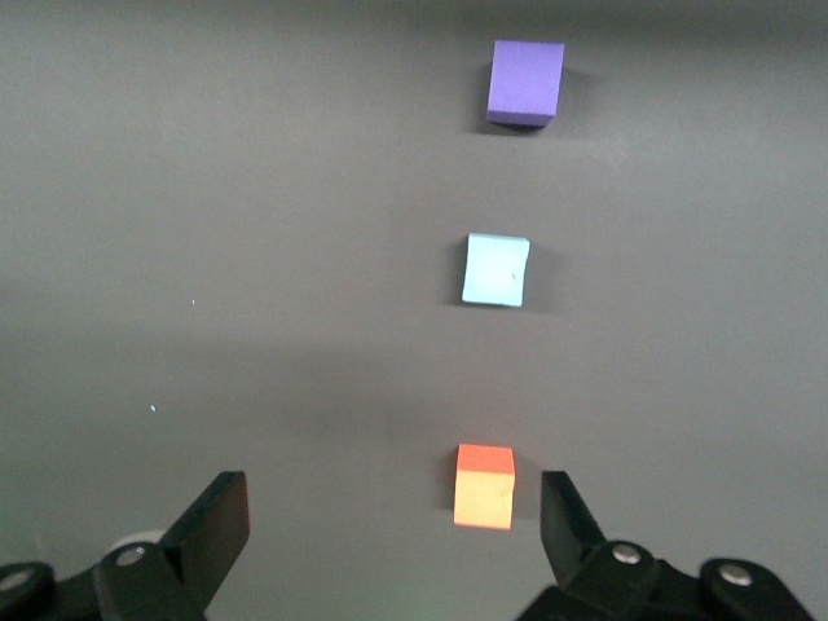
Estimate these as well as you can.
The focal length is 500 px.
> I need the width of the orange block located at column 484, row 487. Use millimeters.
Looks like 61 millimeters.
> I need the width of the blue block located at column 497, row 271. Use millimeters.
Looks like 59 millimeters.
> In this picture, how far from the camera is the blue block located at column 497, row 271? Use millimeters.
Roughly 502 millimeters from the viewpoint.
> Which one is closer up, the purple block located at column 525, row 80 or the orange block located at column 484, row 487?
Closer: the purple block
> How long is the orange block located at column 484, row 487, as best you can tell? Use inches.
My estimate is 3 inches.
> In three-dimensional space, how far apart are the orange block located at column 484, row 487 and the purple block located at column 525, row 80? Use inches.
Approximately 16 inches.
